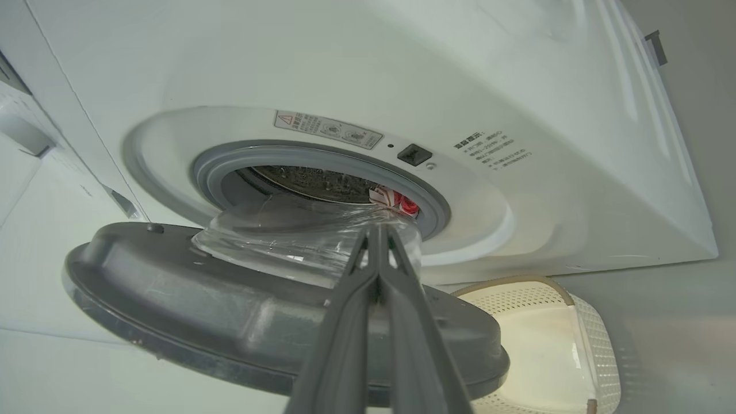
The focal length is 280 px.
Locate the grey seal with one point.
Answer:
(322, 156)

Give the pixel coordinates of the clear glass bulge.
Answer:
(276, 230)

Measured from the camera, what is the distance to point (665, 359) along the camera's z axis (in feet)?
1.183
